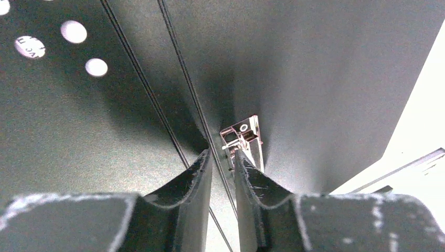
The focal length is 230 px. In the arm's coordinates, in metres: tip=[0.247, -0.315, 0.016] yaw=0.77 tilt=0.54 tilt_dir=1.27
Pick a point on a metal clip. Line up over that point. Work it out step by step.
Metal clip: pixel (246, 134)
Spot straight below the gripper: (218, 150)
Gap right in the picture ~ 0.022 m
Gap up in the picture ~ 0.007 m
Picture right, in the arm's axes = (cos(yaw), sin(yaw)) = (cos(0.77), sin(0.77)) = (0.718, 0.696)
Picture up, in the arm's axes = (-sin(yaw), cos(yaw)) = (-0.696, 0.718)
Move = gap right * picture right + gap up * picture up = 0.022 * (0.718, 0.696) + 0.007 * (-0.696, 0.718) = (0.011, 0.020) m
New position = tip + move = (0.247, -0.315) + (0.011, 0.020) = (0.258, -0.295) m
Length of the move = sqrt(0.011**2 + 0.020**2) = 0.023 m
Lined up to begin with (within 0.02 m)? 0.023 >= 0.02, so no
